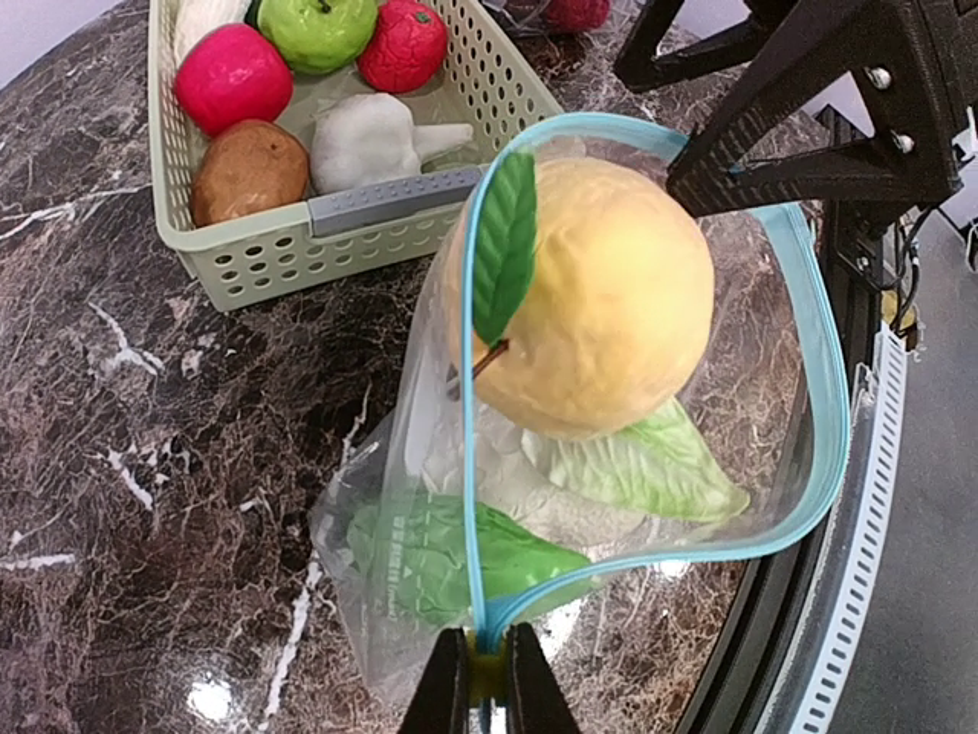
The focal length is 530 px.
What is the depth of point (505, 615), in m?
0.09
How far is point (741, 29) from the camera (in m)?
0.15
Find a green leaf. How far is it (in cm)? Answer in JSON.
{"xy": [508, 220], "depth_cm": 10.8}
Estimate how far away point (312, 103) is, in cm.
32.9
